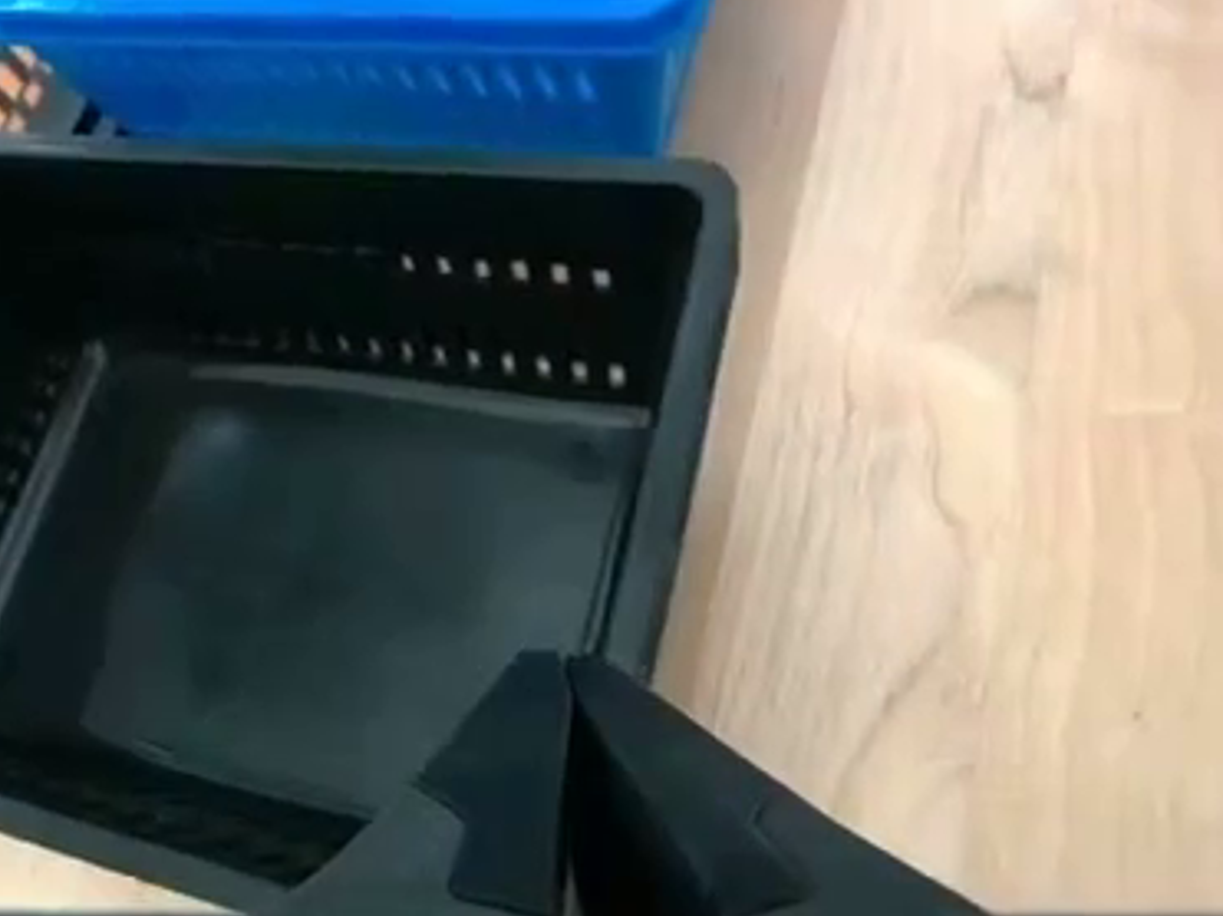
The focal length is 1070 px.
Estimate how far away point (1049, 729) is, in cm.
16.7
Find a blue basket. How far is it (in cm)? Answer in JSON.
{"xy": [360, 37], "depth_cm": 19.6}
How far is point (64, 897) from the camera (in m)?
0.204
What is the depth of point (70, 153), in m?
0.189
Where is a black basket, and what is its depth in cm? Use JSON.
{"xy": [229, 443], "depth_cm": 22.5}
